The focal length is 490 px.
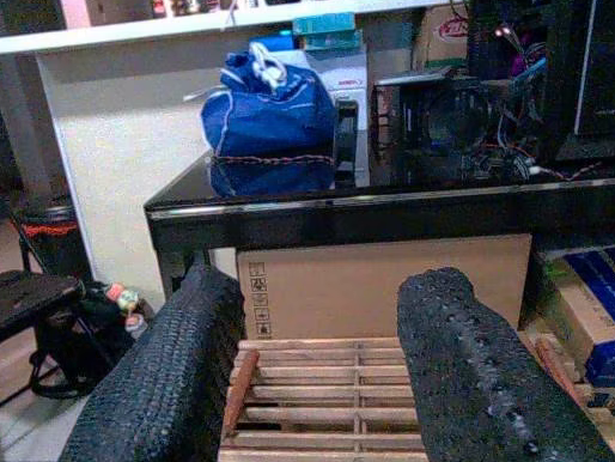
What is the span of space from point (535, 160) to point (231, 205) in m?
0.435

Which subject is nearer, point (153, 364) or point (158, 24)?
point (153, 364)

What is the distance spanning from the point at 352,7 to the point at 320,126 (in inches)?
10.90

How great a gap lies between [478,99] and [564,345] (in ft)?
1.396

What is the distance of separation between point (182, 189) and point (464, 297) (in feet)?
2.473

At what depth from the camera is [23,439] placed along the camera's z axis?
46.41 inches

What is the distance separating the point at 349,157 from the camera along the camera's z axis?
0.777 metres

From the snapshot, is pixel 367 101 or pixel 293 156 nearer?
pixel 293 156

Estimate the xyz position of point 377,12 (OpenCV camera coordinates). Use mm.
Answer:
(159, -501, 1134)

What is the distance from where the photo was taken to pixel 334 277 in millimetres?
752

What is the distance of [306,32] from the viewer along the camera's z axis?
3.525 ft

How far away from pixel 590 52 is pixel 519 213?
21.7 cm

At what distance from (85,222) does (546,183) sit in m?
1.275

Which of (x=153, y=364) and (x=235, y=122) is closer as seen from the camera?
(x=153, y=364)

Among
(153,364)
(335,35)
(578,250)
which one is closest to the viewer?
(153,364)

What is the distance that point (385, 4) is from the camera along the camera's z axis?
106.3 centimetres

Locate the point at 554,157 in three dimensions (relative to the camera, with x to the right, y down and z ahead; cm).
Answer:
(33.6, -10.0, 67.6)

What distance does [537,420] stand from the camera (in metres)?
0.060

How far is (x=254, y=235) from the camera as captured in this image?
72.4cm

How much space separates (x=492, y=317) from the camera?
80mm

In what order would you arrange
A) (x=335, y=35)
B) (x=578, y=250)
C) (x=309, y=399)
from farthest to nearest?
1. (x=335, y=35)
2. (x=578, y=250)
3. (x=309, y=399)

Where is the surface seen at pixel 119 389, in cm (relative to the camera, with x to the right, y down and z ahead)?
(-2.5, 2.1, 6.3)

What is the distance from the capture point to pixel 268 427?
0.612 m
